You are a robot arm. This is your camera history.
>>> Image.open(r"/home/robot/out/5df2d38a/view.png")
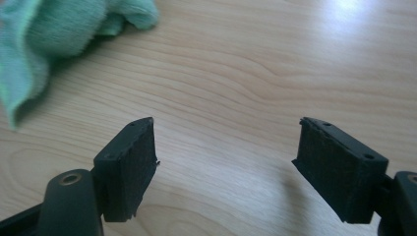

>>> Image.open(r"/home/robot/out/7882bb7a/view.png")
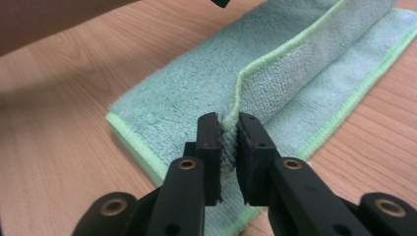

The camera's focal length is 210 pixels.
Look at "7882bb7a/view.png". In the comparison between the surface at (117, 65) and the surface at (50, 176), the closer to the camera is the surface at (50, 176).
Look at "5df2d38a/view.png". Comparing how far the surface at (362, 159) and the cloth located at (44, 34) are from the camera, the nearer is the surface at (362, 159).
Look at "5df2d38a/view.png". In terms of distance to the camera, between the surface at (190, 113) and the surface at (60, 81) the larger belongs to the surface at (60, 81).
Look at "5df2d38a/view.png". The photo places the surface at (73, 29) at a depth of 0.16 m.
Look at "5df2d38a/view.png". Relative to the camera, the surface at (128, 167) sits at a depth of 0.07 m.
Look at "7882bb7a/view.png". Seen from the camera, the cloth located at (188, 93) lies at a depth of 0.15 m.
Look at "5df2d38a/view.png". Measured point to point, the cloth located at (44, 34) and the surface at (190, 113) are 0.12 m apart.
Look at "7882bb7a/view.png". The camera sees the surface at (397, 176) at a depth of 0.11 m.
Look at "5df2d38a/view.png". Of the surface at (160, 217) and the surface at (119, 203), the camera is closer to the surface at (119, 203).
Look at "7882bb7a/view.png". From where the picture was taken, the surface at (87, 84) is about 0.19 m away.
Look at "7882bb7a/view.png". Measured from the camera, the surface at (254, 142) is 0.07 m away.
